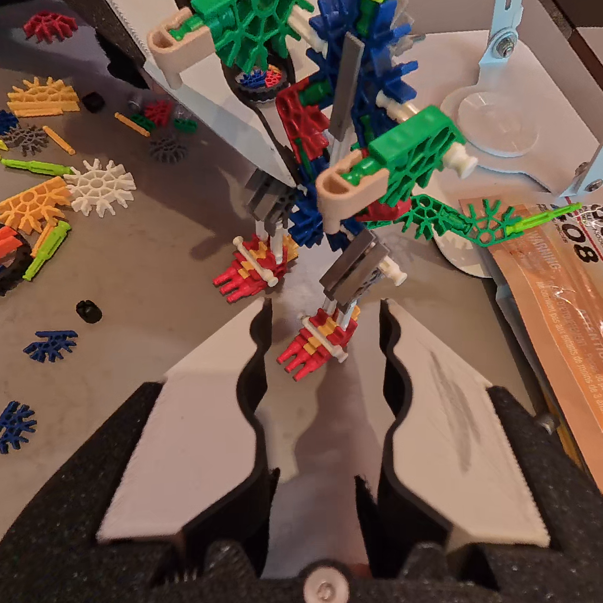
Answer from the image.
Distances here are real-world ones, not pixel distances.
I'm wondering how far pixel (413, 130) is from pixel (112, 139). Roughly is fine. Tell me briefly. Looks like 9 inches.
Please report the distance between the lens and pixel (413, 130). Roughly is fine. Tell me briefly. Approximately 4 inches.
Depth check: is pixel (228, 151) in front of pixel (198, 556) from the camera's point of view? True or false? False
How far from the camera would you say pixel (112, 139) is? Roughly is fine. Tell me briefly. About 10 inches.
Which is closer to the camera if you compare pixel (283, 410) and pixel (285, 159)? Tell me briefly. Pixel (285, 159) is in front.
Please compute the straight-line distance between pixel (198, 556) and pixel (285, 159). Roughly is fine. Tell me briefly. My estimate is 5 inches.
Please report the distance between the lens and pixel (278, 533). Roughly is fine. Tell me briefly. Around 6 inches.
Pixel (283, 410) to pixel (228, 151), how far? Roughly is fine. Tell me briefly. It comes to 7 inches.
